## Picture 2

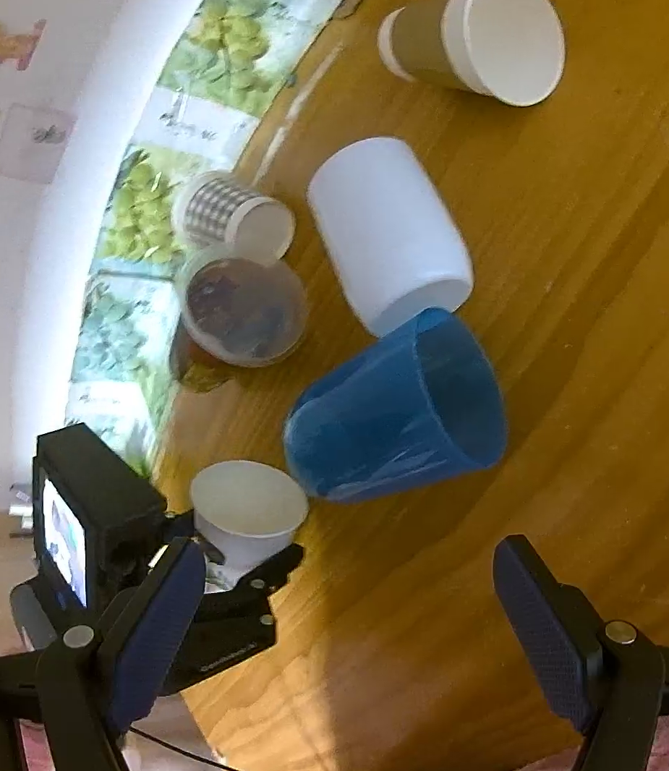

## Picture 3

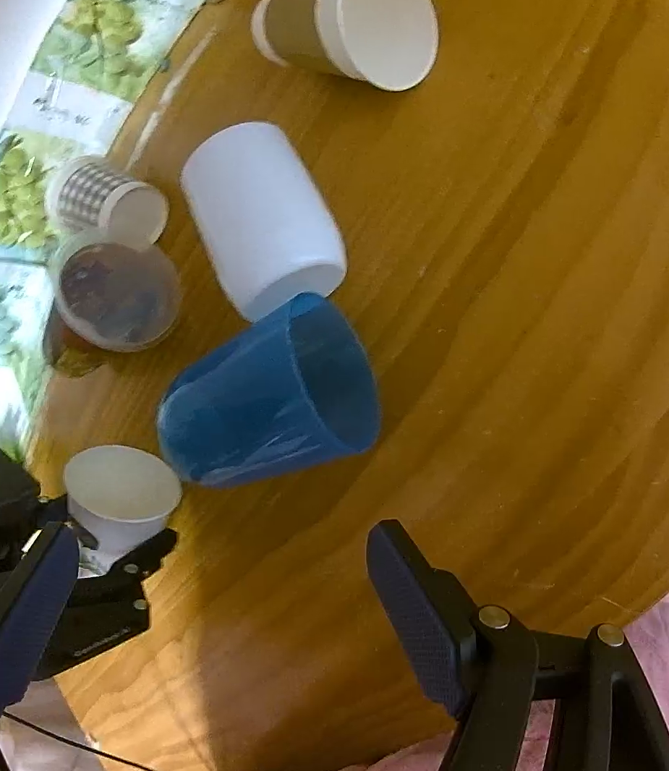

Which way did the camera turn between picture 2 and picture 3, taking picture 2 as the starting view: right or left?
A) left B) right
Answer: B) right
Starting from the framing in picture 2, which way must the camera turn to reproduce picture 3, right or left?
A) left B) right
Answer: B) right
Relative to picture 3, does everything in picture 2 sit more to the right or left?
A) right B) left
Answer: A) right
